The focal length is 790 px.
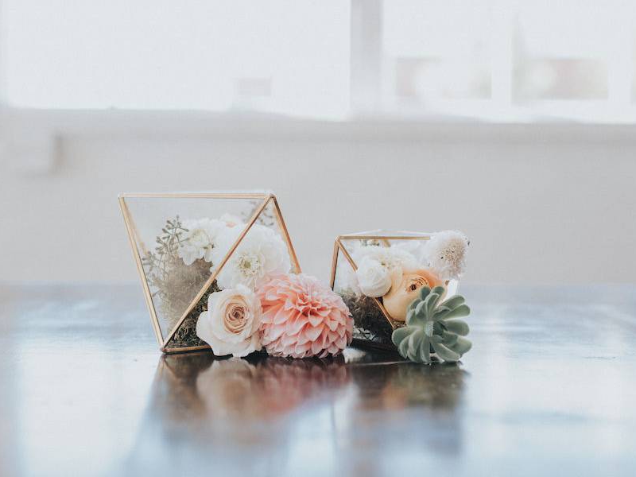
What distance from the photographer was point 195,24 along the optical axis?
2786 millimetres

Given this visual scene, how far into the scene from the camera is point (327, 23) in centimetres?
279

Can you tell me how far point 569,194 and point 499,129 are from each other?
1.14 feet

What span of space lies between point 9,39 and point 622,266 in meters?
2.31

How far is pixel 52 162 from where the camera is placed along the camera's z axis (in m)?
2.68

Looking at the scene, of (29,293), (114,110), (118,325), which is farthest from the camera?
(114,110)

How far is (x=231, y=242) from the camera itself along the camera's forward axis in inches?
31.8

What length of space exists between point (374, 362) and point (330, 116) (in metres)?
2.01

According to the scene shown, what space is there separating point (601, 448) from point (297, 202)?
2.25 m

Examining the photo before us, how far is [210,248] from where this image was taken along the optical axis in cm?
82

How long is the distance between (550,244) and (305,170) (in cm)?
90

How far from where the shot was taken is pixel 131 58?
2778 millimetres

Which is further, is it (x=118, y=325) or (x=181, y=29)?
(x=181, y=29)

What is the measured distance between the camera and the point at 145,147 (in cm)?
272

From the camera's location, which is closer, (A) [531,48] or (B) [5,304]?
(B) [5,304]

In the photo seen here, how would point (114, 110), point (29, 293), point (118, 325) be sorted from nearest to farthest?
point (118, 325) → point (29, 293) → point (114, 110)

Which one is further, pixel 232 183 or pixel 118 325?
pixel 232 183

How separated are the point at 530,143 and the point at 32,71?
1.77 metres

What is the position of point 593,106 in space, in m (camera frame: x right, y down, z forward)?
(1.00, -0.48, 2.87)

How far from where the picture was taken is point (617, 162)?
277 cm

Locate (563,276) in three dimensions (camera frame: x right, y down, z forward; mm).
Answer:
(868, 134, 2793)

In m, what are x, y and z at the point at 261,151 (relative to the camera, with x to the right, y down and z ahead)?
(-0.19, -0.30, 2.73)

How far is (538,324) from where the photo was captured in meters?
1.03
